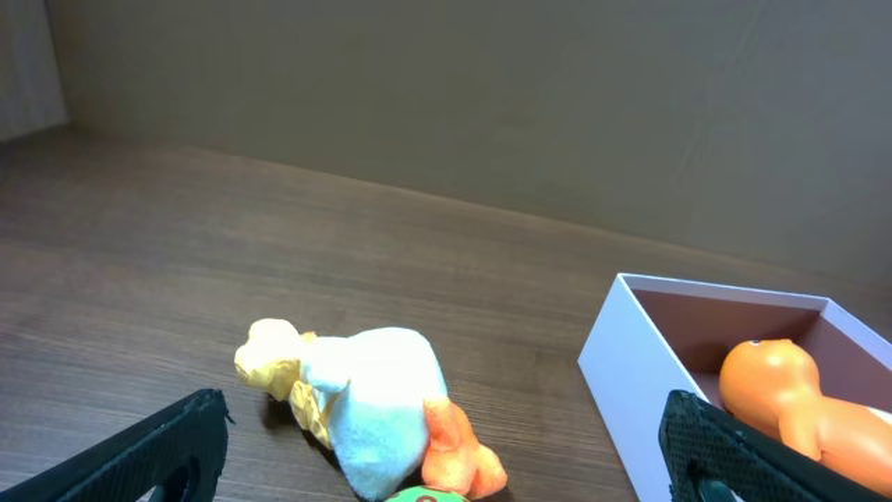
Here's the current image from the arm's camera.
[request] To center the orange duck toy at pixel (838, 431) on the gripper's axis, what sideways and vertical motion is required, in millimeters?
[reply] 247 mm to the right, 153 mm down.
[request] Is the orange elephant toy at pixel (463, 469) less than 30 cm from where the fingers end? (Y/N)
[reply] Y
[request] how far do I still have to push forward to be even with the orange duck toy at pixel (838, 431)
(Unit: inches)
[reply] 5.3 in.
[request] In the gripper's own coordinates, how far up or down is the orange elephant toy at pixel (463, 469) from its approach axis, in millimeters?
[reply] 138 mm down.
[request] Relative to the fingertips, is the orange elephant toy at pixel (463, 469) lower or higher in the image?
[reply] Lower.
